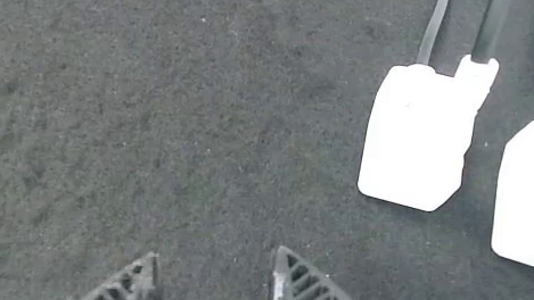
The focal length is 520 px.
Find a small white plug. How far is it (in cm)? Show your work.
Location: (425, 109)
Opposite edges: (398, 202), (440, 74)
Size in pixels = √((440 − 398)² + (202 − 74)²) = 135 px
Physical size ≈ 4.6 cm
Depth = focal length × physical size ÷ size in pixels = 520 × 4.6 ÷ 135 = 17.7 cm
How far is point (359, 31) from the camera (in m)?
0.221
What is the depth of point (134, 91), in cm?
20.8
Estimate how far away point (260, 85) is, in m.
0.209
